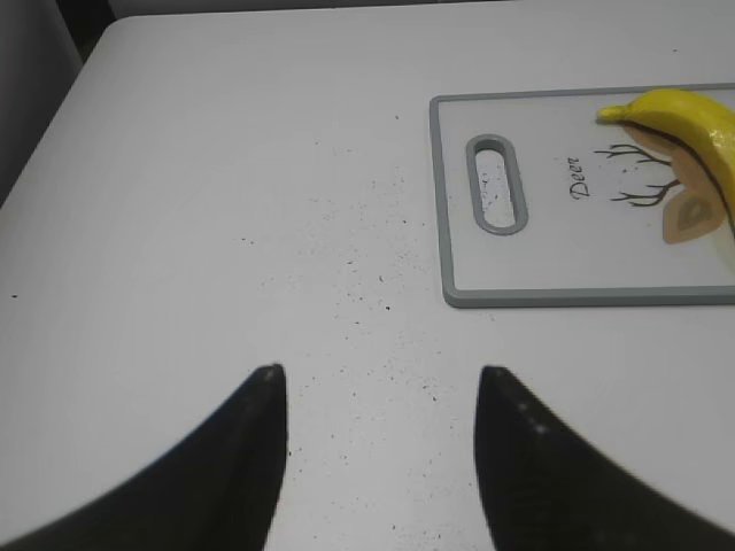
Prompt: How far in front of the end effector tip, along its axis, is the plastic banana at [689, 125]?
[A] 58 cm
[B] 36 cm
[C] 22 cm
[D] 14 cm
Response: B

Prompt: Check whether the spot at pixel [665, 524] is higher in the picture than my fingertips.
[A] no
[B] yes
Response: A

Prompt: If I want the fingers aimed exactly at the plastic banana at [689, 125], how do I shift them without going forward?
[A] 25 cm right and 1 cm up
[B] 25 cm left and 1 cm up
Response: A

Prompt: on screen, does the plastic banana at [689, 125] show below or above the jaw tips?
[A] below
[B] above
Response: B

